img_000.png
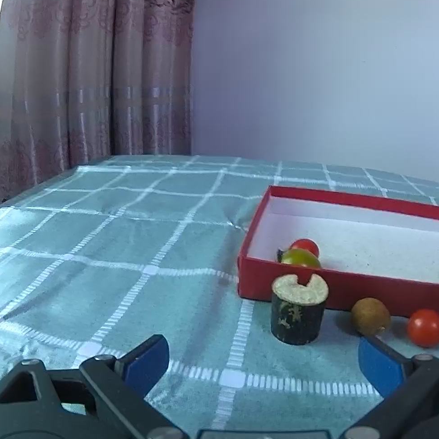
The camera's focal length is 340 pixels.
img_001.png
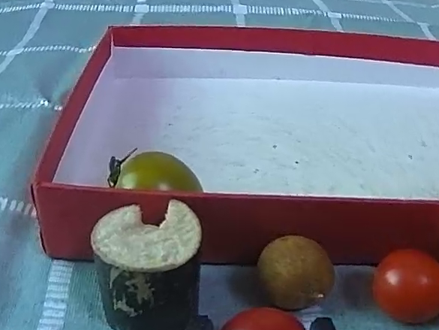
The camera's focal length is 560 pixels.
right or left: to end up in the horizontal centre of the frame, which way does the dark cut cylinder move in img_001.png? right
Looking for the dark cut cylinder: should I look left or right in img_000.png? right
